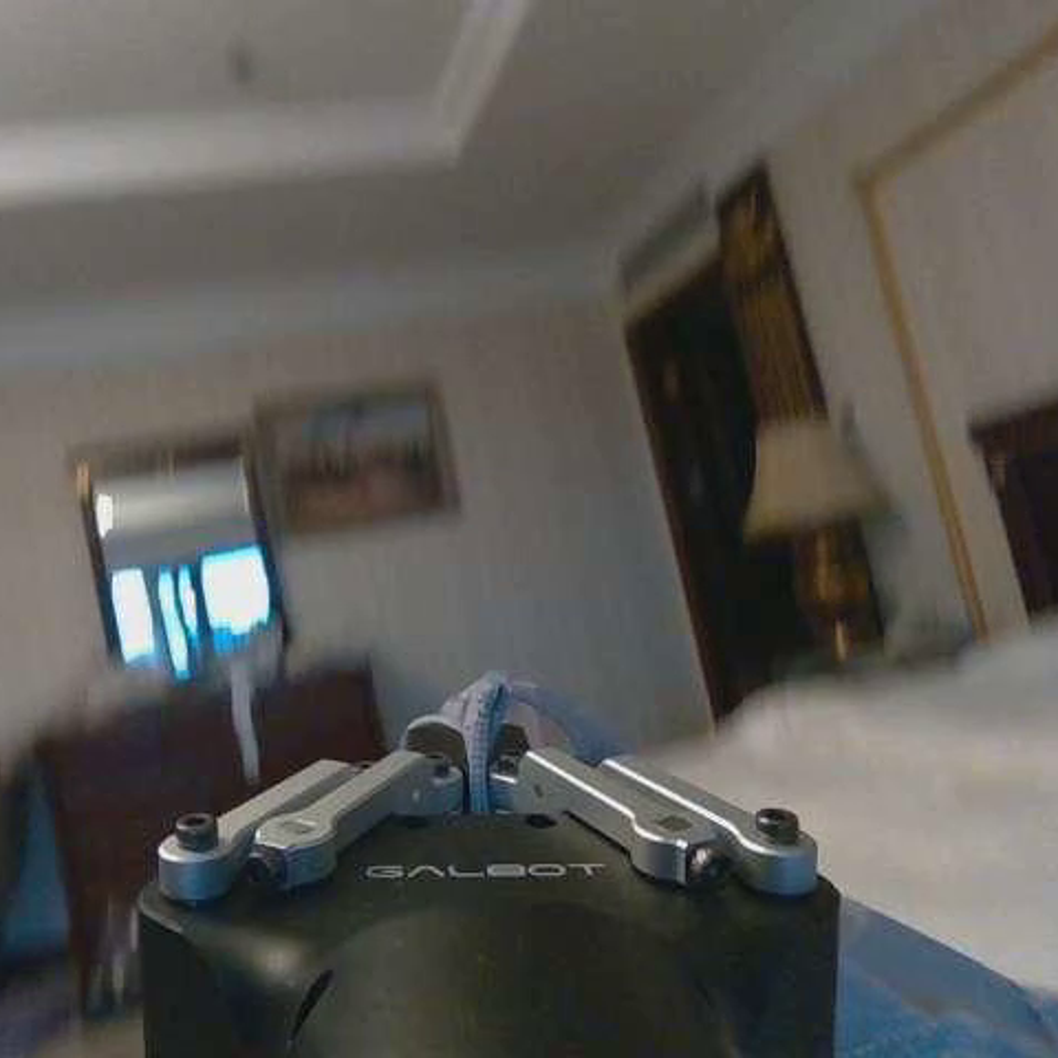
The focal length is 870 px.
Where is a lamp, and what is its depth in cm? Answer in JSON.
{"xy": [816, 486], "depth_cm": 258.6}
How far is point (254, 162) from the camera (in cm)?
277.9
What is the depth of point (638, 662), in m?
3.941
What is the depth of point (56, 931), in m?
3.286
